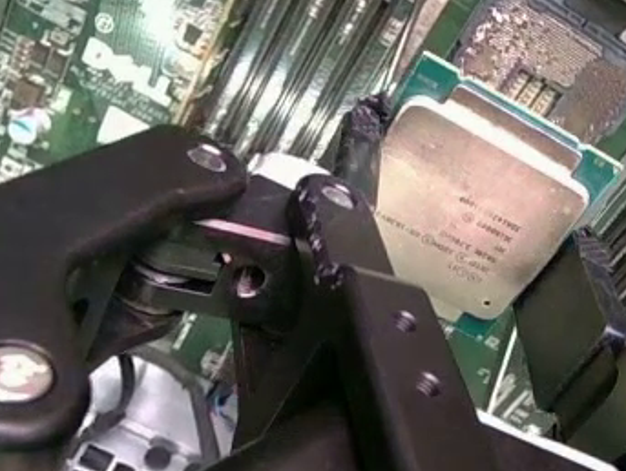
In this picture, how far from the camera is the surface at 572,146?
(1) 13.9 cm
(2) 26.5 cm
1

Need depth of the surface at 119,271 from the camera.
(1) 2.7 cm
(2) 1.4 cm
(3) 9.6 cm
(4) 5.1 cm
3

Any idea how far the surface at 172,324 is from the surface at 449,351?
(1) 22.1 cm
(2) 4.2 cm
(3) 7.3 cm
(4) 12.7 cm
2

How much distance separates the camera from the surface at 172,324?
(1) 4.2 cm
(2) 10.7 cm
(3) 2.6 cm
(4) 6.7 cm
2

